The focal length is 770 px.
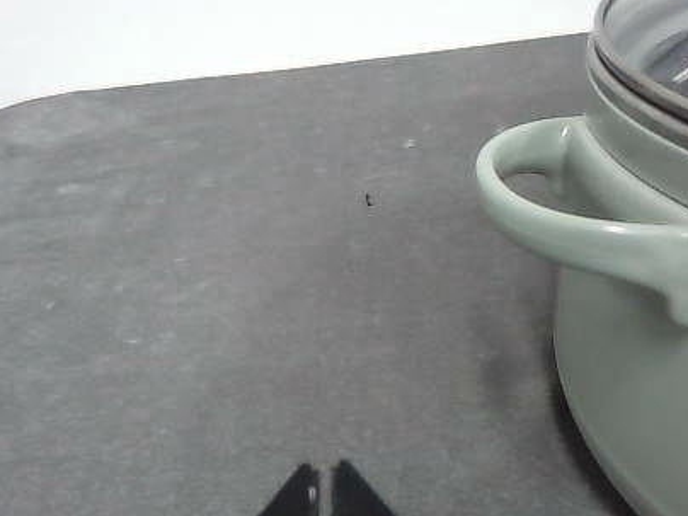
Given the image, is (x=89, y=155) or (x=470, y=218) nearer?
(x=470, y=218)

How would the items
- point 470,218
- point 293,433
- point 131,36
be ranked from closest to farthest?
point 293,433 < point 470,218 < point 131,36

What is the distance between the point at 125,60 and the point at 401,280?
44.6cm

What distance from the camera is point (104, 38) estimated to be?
0.715m

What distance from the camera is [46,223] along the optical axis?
502 mm

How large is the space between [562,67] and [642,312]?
496mm

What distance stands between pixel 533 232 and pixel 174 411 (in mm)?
202

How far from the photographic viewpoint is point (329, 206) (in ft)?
1.563

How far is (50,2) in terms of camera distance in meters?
0.700

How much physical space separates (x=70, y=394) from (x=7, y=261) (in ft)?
0.506

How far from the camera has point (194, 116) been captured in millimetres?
659

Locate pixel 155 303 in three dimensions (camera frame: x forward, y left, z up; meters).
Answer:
(0.403, 0.099, -0.024)

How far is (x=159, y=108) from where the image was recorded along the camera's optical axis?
691 millimetres

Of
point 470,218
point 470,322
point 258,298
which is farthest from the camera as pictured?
point 470,218

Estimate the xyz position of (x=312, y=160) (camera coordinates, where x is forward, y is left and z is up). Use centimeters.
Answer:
(54.3, 2.2, 6.8)

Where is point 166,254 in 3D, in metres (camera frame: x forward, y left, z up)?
(0.448, 0.103, 0.002)

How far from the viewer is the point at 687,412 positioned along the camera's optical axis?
0.623 ft

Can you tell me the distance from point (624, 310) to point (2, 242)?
404mm

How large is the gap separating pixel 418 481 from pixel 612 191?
0.135 m

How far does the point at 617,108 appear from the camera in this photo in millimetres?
196

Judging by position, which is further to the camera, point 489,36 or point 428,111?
point 489,36

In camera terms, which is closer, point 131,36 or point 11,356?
point 11,356

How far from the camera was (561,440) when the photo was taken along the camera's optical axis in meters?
0.286
